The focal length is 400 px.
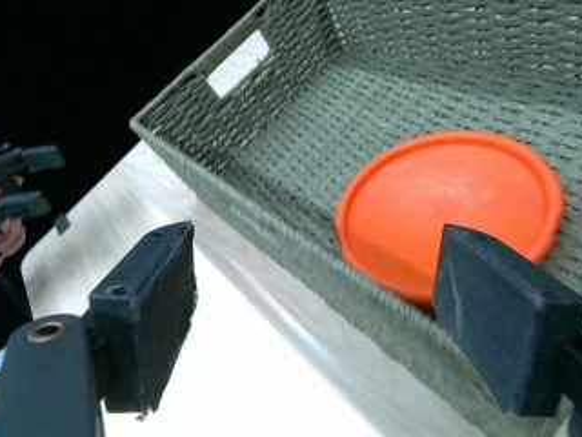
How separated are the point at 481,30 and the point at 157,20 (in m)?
0.795

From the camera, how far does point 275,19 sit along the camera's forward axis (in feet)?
1.373

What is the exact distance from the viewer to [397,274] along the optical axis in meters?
0.270

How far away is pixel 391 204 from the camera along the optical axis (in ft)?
1.013

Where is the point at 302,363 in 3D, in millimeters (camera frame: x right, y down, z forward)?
(8, 105, 288)

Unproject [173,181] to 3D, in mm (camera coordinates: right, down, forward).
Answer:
(-153, -49, 511)

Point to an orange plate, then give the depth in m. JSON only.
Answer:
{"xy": [446, 206], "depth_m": 0.290}

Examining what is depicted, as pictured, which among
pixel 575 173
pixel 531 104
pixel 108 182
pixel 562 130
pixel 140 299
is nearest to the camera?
pixel 140 299

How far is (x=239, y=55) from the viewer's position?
0.636 meters

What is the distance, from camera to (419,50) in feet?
1.313

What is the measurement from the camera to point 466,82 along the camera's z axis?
36.6cm

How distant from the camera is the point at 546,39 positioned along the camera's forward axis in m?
0.303

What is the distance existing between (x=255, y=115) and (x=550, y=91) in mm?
282

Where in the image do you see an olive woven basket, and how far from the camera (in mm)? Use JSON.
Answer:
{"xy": [282, 110], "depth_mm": 471}

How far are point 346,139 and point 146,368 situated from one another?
1.155ft

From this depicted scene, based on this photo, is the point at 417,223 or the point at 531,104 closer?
the point at 417,223

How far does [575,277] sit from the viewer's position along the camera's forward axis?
23.9cm

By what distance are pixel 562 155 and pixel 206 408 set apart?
1.054ft

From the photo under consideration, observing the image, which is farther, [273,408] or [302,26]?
[302,26]
